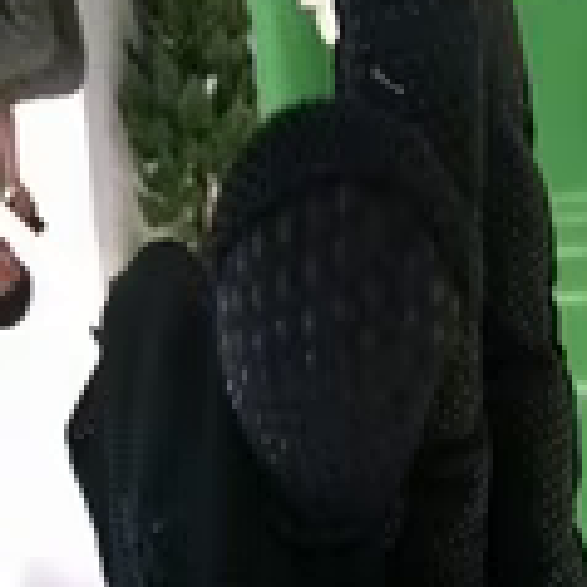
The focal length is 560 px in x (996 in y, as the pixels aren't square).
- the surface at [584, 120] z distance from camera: 42 inches
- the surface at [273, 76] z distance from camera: 53 inches
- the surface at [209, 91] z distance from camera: 113 inches
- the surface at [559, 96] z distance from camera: 43 inches
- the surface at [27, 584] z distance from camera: 126 inches
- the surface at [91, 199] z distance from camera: 111 inches
